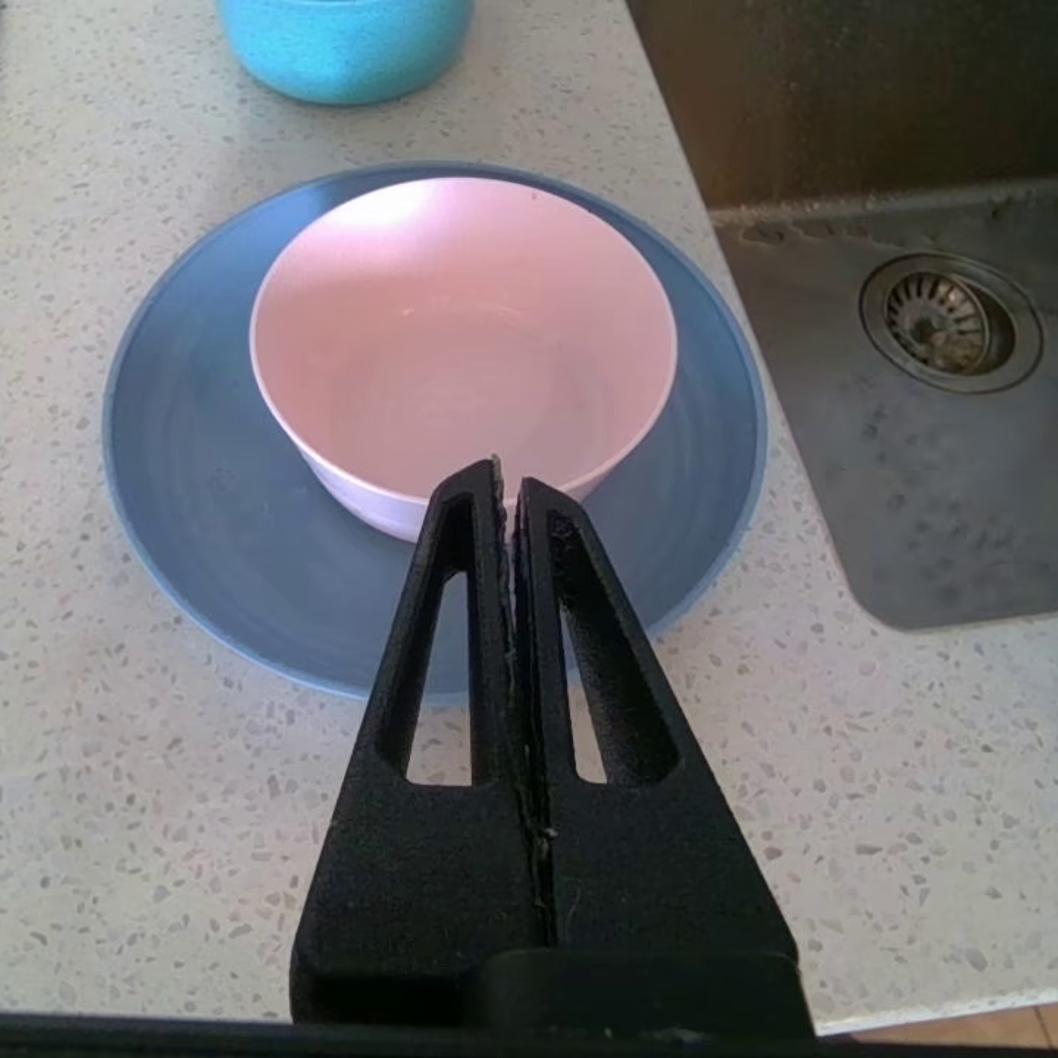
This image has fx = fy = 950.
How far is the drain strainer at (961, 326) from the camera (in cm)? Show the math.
Physical size ≈ 11.2 cm
Opposite edges: (865, 285), (1038, 359)
Size in pixels = √((1038 − 865)² + (359 − 285)²) = 188 px
Depth = focal length × physical size ÷ size in pixels = 950 × 11.2 ÷ 188 = 56.6 cm
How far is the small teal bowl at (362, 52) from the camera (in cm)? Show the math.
Physical size ≈ 8.6 cm
Opposite edges: (235, 52), (459, 52)
Size in pixels = 459 − 235 = 224 px
Depth = focal length × physical size ÷ size in pixels = 950 × 8.6 ÷ 224 = 36.5 cm
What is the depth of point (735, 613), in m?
0.285
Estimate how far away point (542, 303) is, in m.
0.299
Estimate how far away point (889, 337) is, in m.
0.593
